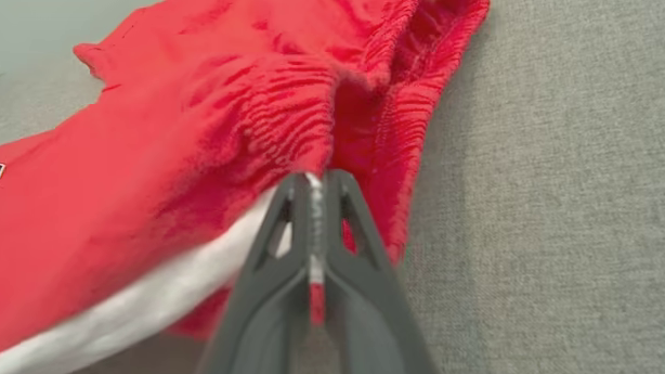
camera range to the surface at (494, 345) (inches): 6.1
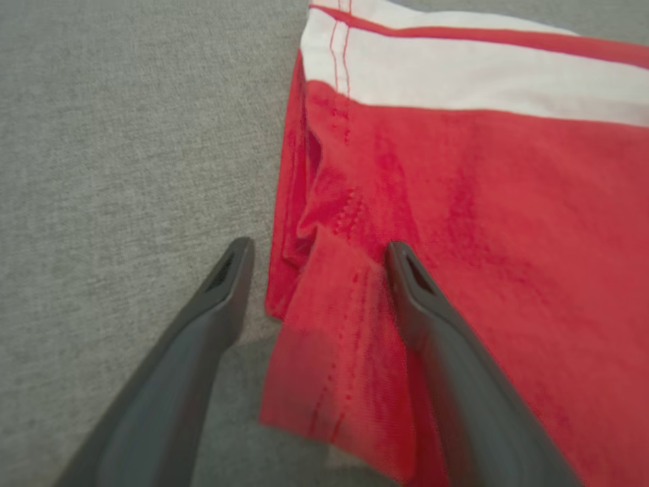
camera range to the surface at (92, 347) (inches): 3.1
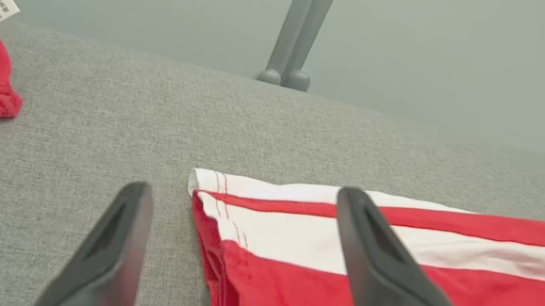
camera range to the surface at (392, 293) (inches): 3.0
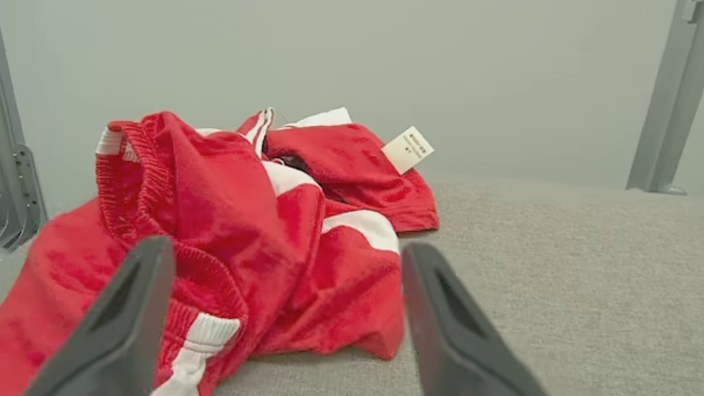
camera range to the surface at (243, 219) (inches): 11.0
